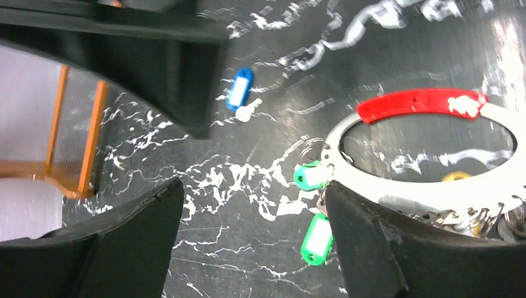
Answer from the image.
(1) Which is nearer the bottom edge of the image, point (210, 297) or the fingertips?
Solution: Point (210, 297).
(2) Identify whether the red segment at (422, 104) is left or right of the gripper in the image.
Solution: right
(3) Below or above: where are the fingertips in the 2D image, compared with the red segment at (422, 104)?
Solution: Below.
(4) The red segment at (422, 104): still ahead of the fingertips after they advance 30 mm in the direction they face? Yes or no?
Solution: Yes.
